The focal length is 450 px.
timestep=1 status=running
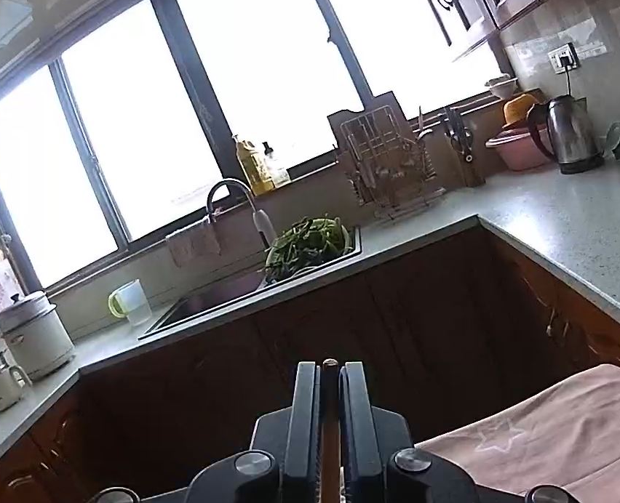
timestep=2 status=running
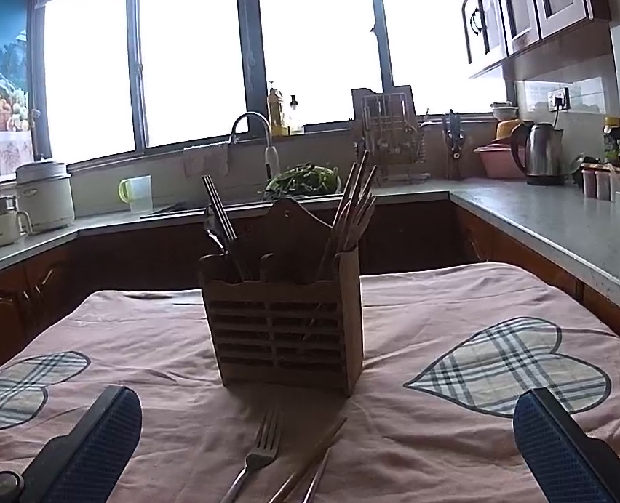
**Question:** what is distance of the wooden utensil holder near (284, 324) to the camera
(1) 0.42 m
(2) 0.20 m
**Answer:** (1) 0.42 m

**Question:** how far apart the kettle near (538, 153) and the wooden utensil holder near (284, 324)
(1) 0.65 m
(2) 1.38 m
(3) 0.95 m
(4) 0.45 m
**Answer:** (2) 1.38 m

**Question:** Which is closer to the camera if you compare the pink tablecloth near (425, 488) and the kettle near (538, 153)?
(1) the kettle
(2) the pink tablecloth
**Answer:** (2) the pink tablecloth

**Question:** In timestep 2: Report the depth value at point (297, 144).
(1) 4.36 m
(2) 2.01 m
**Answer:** (2) 2.01 m

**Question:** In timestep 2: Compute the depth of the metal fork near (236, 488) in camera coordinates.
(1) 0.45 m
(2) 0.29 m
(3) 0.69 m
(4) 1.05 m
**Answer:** (2) 0.29 m

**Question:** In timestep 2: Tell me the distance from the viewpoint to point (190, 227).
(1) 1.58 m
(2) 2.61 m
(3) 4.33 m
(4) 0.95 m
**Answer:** (1) 1.58 m

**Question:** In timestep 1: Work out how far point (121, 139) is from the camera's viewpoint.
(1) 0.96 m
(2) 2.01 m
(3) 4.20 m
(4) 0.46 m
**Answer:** (2) 2.01 m

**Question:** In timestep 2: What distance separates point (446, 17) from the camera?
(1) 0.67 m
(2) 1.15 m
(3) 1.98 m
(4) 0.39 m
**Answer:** (3) 1.98 m

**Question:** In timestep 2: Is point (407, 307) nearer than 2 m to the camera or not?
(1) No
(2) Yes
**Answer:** (2) Yes

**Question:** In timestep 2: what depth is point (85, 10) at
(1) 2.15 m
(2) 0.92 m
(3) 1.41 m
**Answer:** (1) 2.15 m

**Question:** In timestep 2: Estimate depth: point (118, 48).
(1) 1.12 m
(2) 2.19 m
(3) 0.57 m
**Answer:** (2) 2.19 m

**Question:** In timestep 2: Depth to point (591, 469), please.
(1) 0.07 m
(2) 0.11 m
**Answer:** (1) 0.07 m

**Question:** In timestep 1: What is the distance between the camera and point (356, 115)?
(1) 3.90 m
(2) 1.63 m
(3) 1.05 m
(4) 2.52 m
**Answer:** (2) 1.63 m

